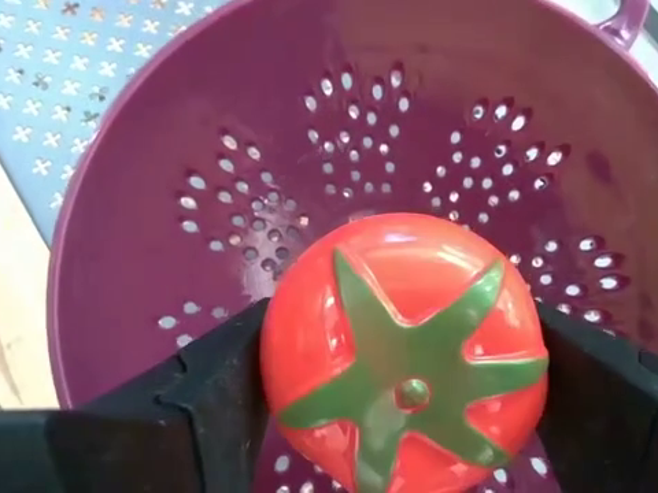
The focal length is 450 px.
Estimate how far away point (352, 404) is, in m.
0.079
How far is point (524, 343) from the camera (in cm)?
7.9
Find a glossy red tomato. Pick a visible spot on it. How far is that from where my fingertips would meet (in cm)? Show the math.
Where the fingertips would meet: at (405, 320), depth ≈ 10.9 cm
Glossy red tomato: at (405, 355), depth ≈ 7.8 cm
Forward = object depth - fingertip depth = 7.8 - 10.9 = -3.1 cm
Right of the fingertips ≈ -0.3 cm
Down from the fingertips ≈ 0.1 cm
Distance = sqrt(forward^2 + right^2 + down^2) = sqrt((-3.1)^2 + (-0.3)^2 + 0.1^2) = 3.1 cm
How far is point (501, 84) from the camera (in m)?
0.126
